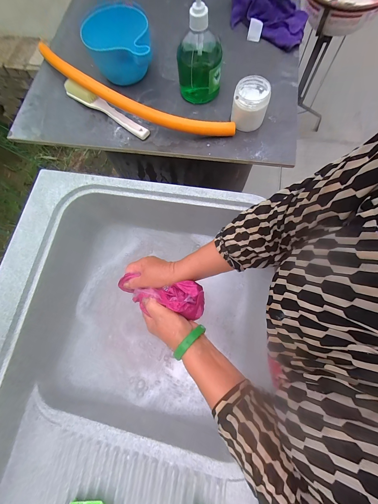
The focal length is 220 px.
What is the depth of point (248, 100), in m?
0.389
